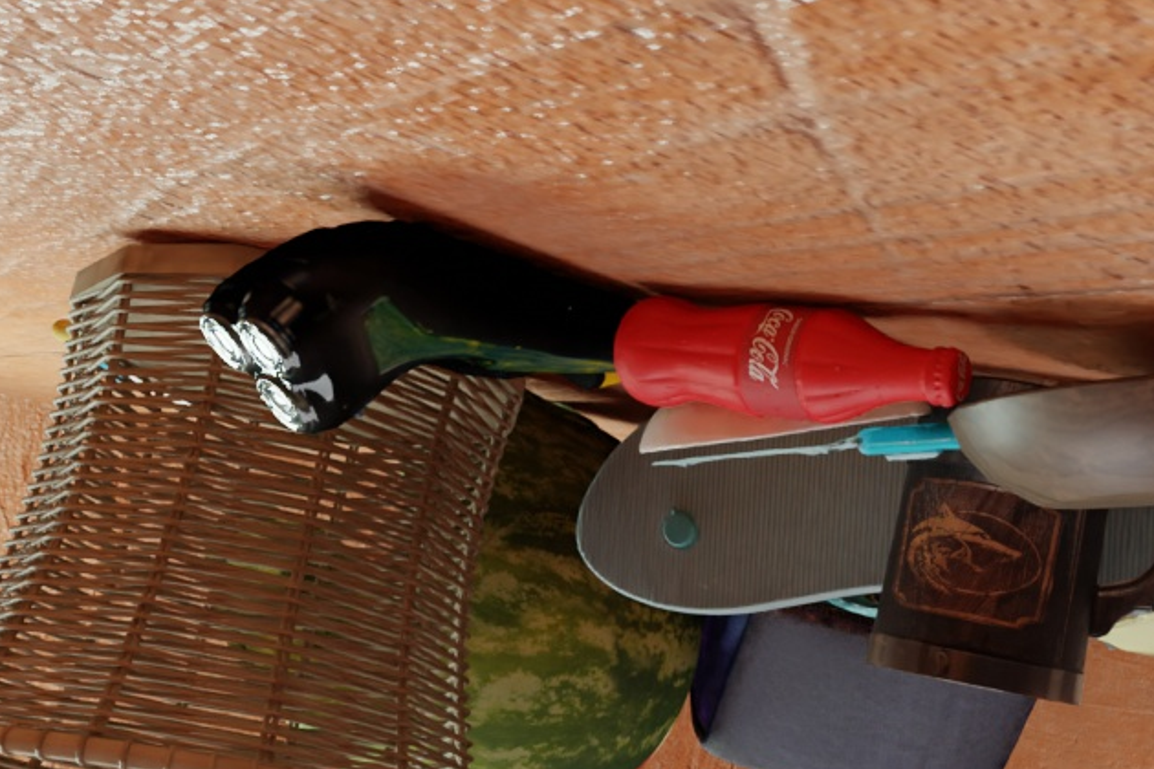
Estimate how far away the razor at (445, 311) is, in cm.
52.8
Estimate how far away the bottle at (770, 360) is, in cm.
52.4
